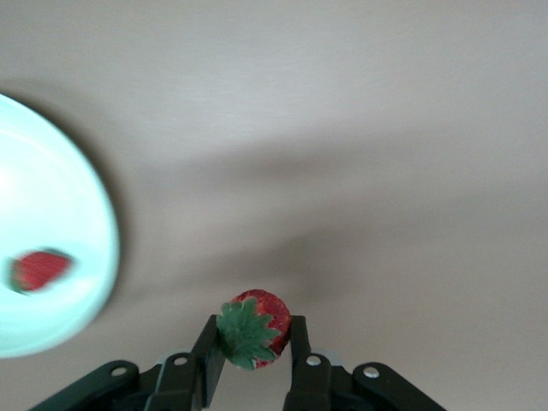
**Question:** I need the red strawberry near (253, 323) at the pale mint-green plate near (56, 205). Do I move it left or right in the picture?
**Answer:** Left.

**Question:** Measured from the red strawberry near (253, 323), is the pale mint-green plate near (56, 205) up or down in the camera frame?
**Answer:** Up.

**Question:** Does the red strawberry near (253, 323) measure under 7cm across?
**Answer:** Yes.

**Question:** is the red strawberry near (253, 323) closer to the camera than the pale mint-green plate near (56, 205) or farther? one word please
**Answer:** Closer.

